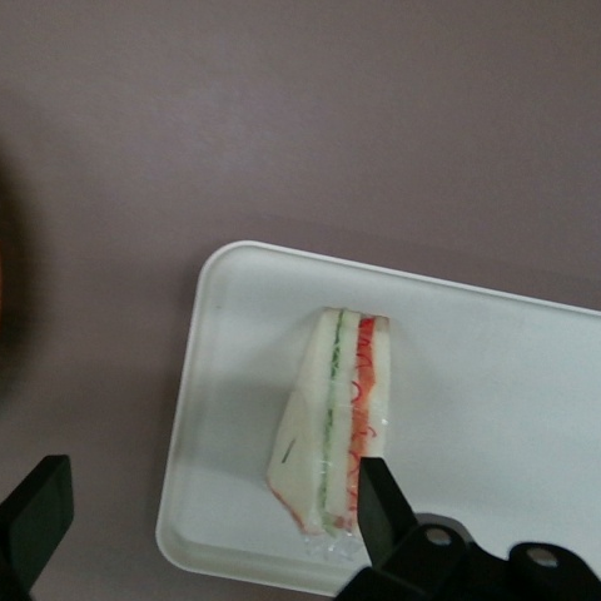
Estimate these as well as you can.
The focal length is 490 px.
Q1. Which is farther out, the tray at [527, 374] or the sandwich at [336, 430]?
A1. I think the tray.

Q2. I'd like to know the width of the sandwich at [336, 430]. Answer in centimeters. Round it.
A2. Close to 7 cm.

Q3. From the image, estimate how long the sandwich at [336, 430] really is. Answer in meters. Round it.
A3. It measures roughly 0.15 m.

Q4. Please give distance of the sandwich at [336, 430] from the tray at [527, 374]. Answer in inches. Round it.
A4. I'd say 6 in.

